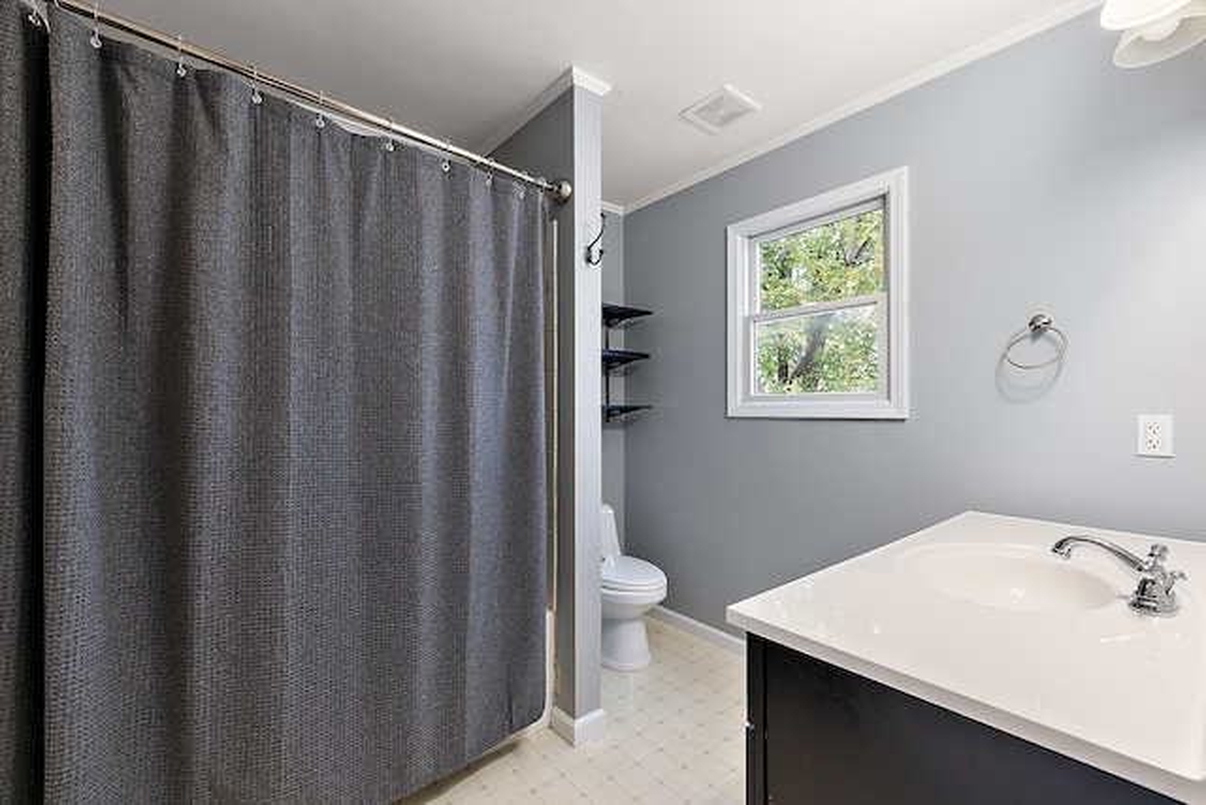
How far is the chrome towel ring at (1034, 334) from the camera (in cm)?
150.1
